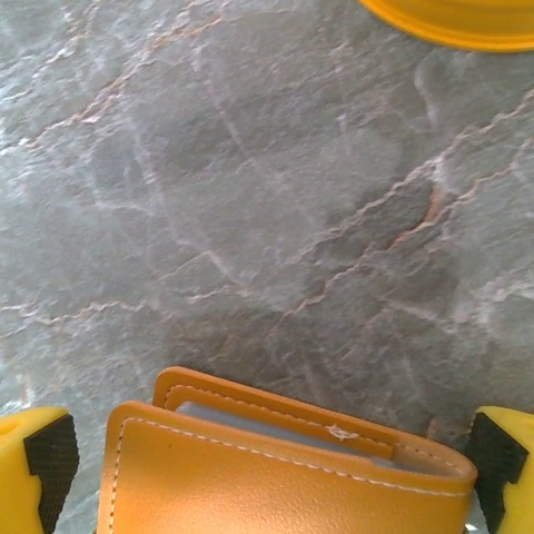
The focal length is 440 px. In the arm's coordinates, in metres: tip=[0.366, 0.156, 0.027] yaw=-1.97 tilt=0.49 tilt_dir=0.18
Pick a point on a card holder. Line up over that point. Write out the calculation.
Card holder: at (224, 456)
Going straight down, the gripper lands at: (271, 426)
Error right in the image ~ -0.005 m
Error up in the image ~ -0.001 m
Image right, in the arm's axes = (cos(yaw), sin(yaw)) = (cos(-1.97), sin(-1.97)) = (-0.389, -0.921)
Image up, in the arm's axes = (-sin(yaw), cos(yaw)) = (0.921, -0.389)
Move = error right * image right + error up * image up = -0.005 * (-0.389, -0.921) + (-0.001) * (0.921, -0.389) = (0.001, 0.005) m
New position = tip + move = (0.366, 0.156) + (0.001, 0.005) = (0.367, 0.161) m
Length of the move = sqrt(0.001**2 + 0.005**2) = 0.005 m
Lined up before the move (within 0.02 m)? 0.005 < 0.02, so yes
